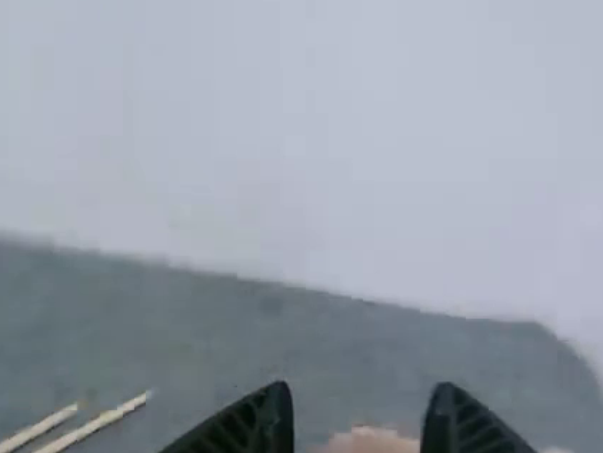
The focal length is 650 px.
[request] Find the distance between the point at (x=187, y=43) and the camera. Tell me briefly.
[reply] 0.435m from the camera.
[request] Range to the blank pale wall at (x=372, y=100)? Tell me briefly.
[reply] Roughly 0.469m from the viewpoint.
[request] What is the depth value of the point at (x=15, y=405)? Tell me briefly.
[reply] Looks like 0.339m.
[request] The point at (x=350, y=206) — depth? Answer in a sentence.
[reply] It's roughly 0.531m from the lens.
